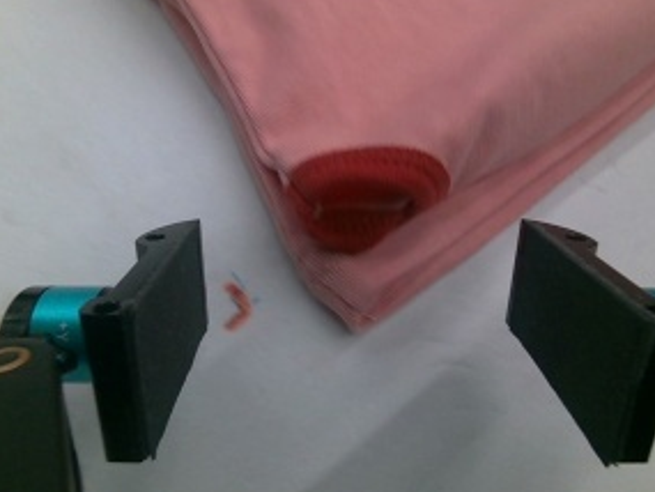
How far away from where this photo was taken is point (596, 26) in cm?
13.6

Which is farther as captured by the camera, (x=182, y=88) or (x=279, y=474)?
(x=182, y=88)

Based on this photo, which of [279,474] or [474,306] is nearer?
[279,474]

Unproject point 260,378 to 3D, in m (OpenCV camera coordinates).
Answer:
(-0.015, 0.029, 0.108)

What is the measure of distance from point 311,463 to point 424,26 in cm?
12.6

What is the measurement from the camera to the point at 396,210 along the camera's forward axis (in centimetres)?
10.7

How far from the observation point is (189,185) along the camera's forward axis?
0.126 metres

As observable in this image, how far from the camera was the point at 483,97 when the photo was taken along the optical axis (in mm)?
118

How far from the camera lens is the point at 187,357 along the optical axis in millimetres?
84

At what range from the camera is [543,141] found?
5.45 inches

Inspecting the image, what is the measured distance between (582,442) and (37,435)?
4.31 inches

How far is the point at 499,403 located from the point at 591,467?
0.92 inches

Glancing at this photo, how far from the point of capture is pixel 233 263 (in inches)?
4.66

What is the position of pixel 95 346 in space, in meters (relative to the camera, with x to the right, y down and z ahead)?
(-0.029, 0.013, 0.061)

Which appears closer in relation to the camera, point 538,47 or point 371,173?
point 371,173

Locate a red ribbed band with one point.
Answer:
(368, 194)

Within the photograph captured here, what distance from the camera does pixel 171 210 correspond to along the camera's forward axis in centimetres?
12.3

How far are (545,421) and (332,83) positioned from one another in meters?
0.097
